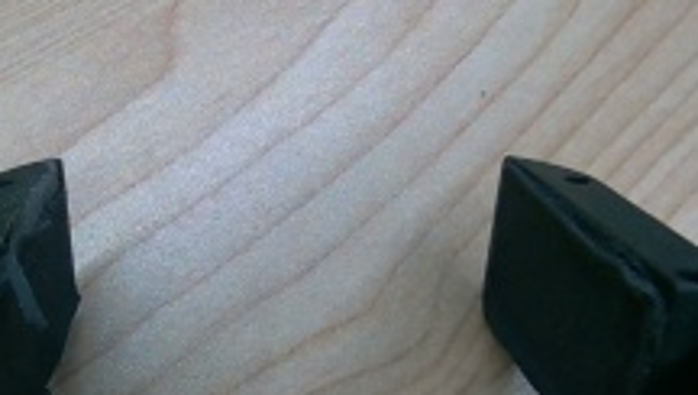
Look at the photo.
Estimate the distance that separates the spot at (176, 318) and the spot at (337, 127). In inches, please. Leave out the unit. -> 1.7
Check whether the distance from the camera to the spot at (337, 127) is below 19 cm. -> yep
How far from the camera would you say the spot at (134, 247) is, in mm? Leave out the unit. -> 108
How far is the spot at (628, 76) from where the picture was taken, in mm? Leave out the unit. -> 139
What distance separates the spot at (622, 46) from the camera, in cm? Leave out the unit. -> 14.2
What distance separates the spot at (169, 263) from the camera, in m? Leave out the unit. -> 0.108
